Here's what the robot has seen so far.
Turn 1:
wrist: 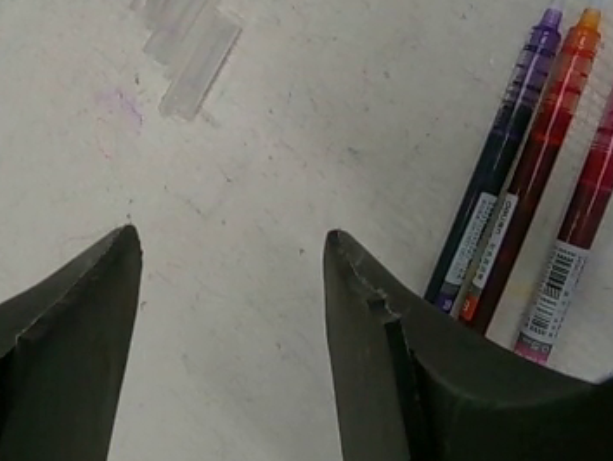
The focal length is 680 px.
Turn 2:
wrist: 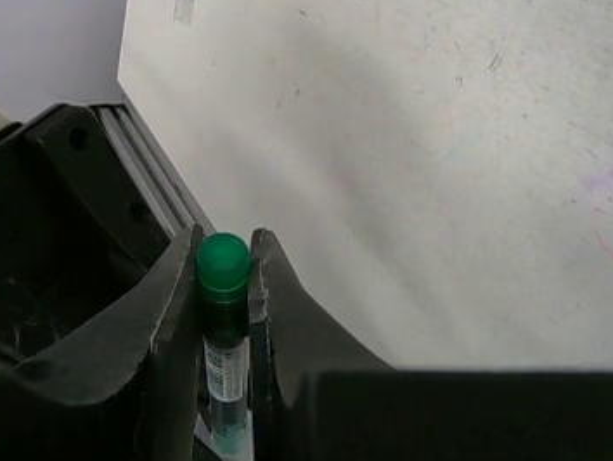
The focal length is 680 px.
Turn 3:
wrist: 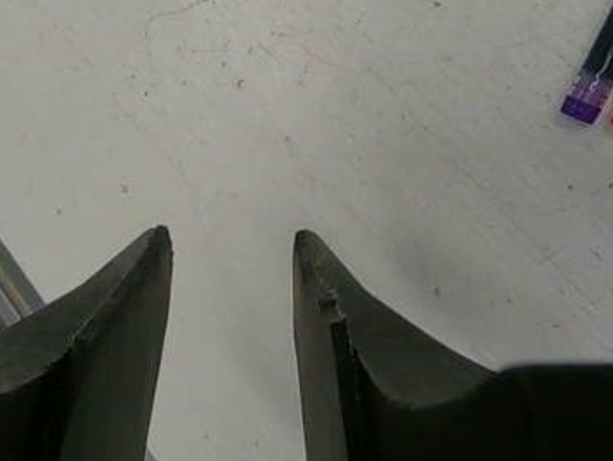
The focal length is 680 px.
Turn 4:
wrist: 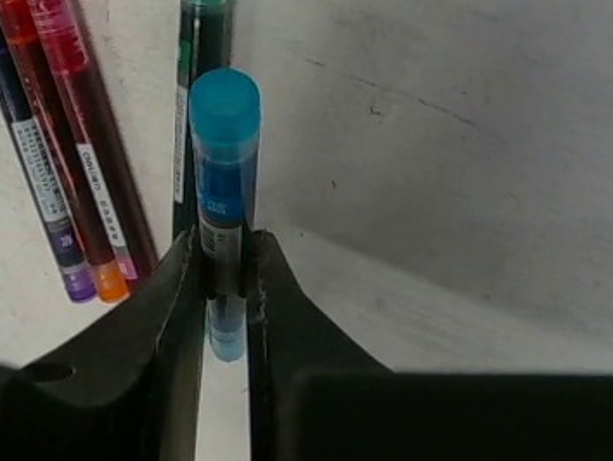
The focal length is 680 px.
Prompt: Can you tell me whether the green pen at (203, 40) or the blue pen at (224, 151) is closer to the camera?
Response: The blue pen.

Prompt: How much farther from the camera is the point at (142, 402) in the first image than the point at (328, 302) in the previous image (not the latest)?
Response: 16.7 cm.

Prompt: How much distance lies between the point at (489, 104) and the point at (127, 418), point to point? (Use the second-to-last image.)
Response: 13.9 cm.

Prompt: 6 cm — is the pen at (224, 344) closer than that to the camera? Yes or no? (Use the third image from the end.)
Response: No.

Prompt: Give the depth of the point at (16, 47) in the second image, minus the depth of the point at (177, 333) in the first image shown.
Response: 38.7 cm.

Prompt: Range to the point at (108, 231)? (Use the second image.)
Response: 21.4 cm.

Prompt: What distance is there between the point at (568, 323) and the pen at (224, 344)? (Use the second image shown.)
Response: 15.0 cm.

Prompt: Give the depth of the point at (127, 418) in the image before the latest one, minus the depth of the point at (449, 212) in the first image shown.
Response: -11.4 cm.

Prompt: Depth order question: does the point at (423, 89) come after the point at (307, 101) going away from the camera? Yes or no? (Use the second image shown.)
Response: No.

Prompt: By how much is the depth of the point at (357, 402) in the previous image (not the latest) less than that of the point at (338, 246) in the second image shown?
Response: 29.0 cm.

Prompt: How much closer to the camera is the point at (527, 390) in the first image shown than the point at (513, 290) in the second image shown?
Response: 19.0 cm.

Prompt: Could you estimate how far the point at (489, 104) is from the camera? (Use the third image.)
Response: 19.8 cm.

